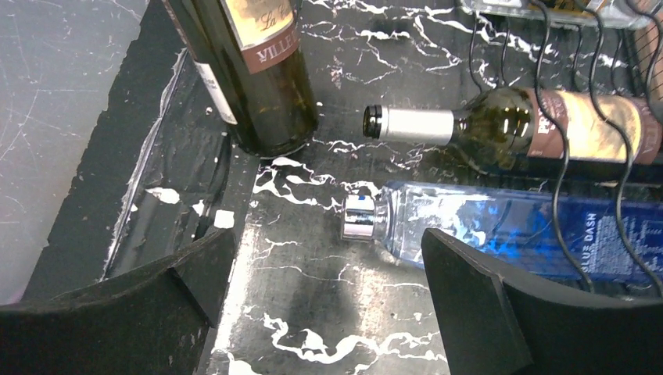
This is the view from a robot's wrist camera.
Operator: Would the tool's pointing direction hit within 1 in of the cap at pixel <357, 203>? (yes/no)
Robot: No
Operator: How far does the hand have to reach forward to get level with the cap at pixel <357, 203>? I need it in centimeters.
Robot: 6.8
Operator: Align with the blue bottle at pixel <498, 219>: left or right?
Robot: right
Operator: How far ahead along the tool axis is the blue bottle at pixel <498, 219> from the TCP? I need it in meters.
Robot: 0.051
